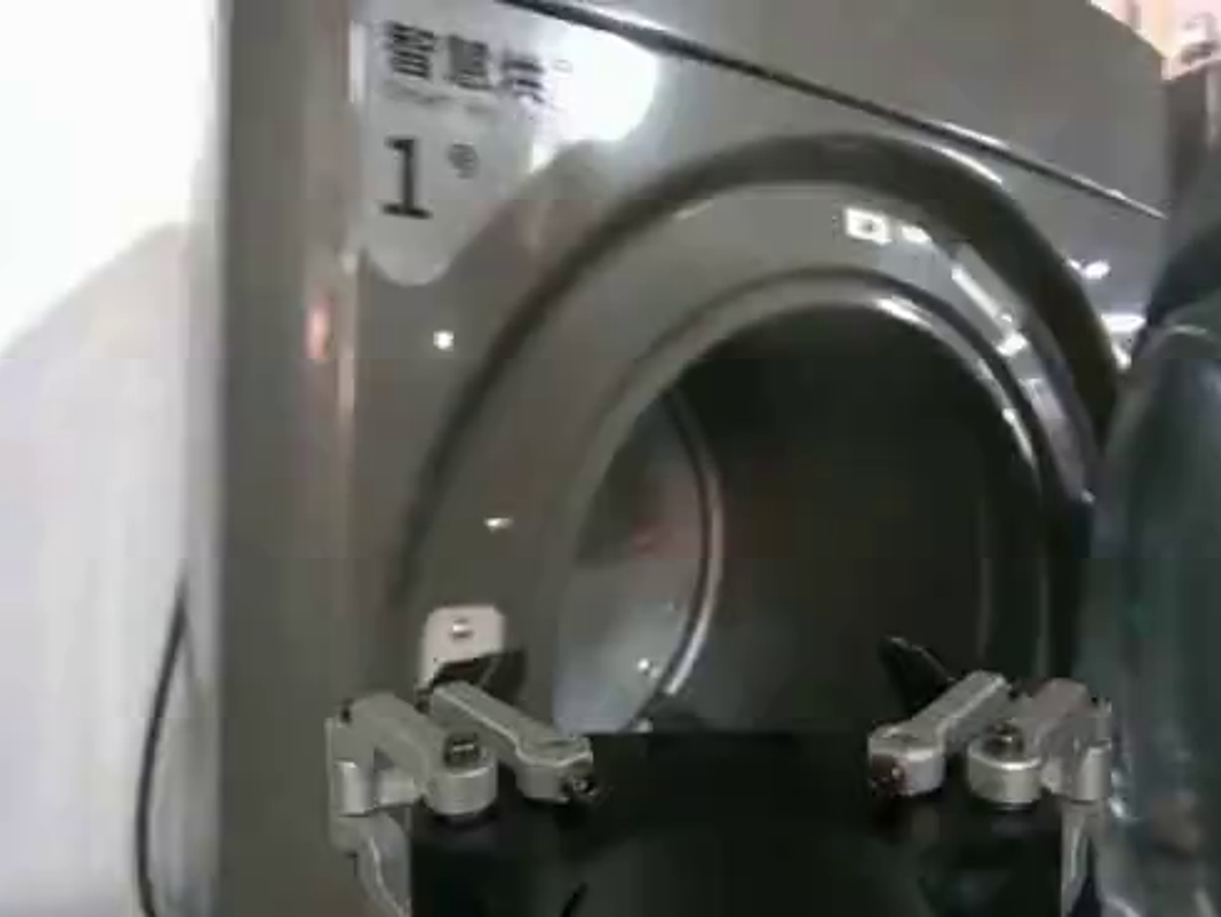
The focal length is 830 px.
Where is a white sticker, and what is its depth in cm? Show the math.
Location: (499, 83)
Opposite edges: (362, 142), (614, 142)
Size in the image = 614 - 362 = 252 px
Physical size ≈ 11.0 cm
Depth = focal length × physical size / size in the image = 830 × 11.0 / 252 = 36.2 cm
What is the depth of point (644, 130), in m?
0.385
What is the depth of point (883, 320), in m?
0.493
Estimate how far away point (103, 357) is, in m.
0.905
